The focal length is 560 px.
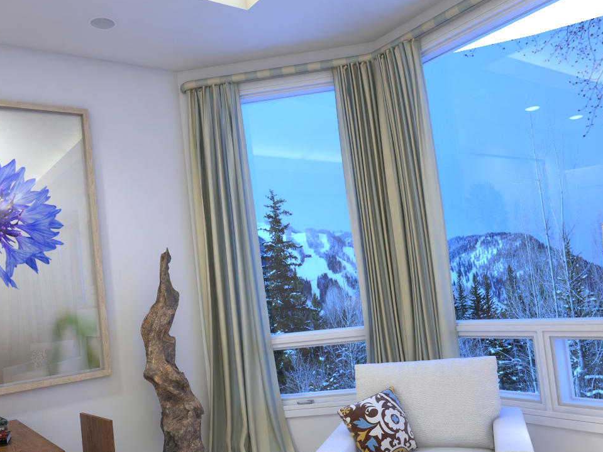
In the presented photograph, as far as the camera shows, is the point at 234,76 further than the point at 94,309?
Yes

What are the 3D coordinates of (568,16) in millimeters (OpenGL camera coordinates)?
(1186, 929, -2549)

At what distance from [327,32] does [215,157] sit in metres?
0.96

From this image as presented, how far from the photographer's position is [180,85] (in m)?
3.50

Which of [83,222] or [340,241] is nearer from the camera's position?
[83,222]

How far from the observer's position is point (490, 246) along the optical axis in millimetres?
2865

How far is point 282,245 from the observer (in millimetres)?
3410

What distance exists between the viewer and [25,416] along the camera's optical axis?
2687mm

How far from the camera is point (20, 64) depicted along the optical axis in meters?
2.95

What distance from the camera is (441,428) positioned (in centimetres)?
233

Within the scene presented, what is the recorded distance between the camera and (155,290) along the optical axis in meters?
3.20

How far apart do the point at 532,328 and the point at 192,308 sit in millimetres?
1881

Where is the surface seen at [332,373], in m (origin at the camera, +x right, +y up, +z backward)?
(0.19, -0.87, -3.24)

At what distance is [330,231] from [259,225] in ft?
1.44

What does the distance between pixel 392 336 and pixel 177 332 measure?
126 cm

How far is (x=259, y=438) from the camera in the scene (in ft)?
10.3

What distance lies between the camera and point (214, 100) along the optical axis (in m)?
3.39

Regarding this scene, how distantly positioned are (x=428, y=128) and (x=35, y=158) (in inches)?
81.8

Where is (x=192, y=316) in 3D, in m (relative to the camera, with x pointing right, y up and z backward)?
(-0.66, -0.54, -3.31)

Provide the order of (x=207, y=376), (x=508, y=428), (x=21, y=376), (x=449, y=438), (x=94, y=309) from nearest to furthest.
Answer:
(x=508, y=428)
(x=449, y=438)
(x=21, y=376)
(x=94, y=309)
(x=207, y=376)

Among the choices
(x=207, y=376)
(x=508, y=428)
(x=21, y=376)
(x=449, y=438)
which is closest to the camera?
(x=508, y=428)

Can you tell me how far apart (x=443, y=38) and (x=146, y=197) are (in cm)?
185

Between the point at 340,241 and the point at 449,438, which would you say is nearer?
the point at 449,438
